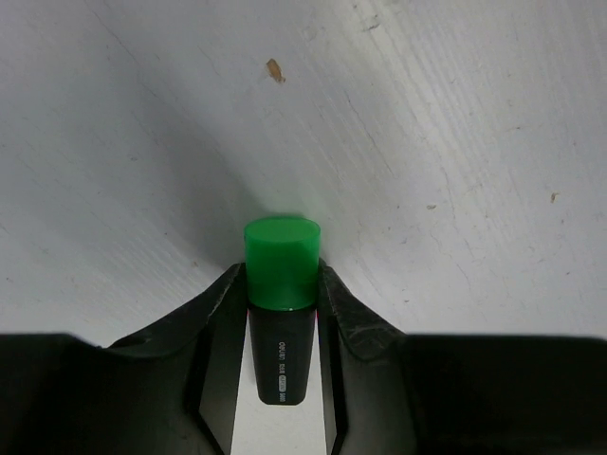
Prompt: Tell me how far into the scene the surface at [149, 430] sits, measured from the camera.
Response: 2.1 inches

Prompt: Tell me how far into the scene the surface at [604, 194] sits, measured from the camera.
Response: 5.1 inches

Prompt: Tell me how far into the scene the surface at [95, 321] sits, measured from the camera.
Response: 6.6 inches

